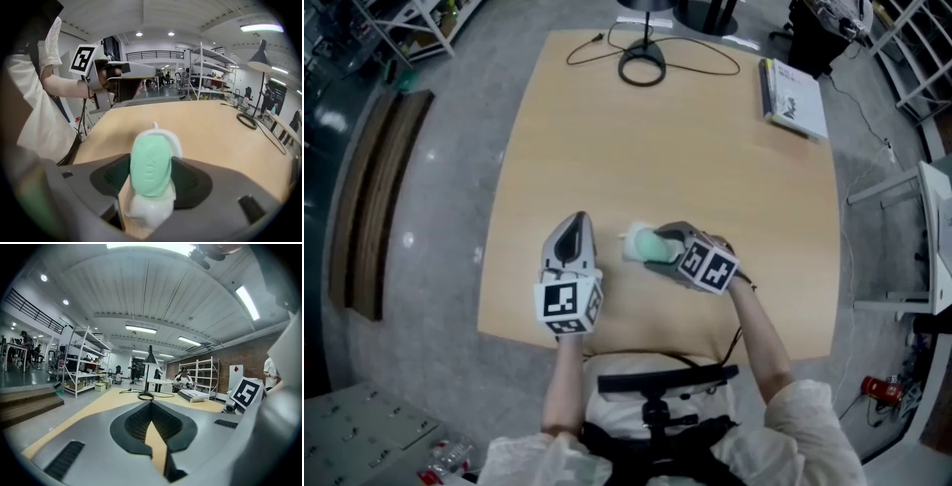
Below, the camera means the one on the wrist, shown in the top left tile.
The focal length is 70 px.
Question: In this picture, how far from the camera is the spot at <110, 77> (feet)? Format: JSON
Answer: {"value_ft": 0.4}

Question: In this picture, how far from the camera is the spot at <186, 65> (feet)? Format: JSON
Answer: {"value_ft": 19.9}

Question: In this picture, how far from the camera is the spot at <101, 128> (feet)? Format: JSON
Answer: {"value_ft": 1.0}

Question: In this picture, how far from the camera is the spot at <86, 124> (feet)? Format: JSON
Answer: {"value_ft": 4.3}

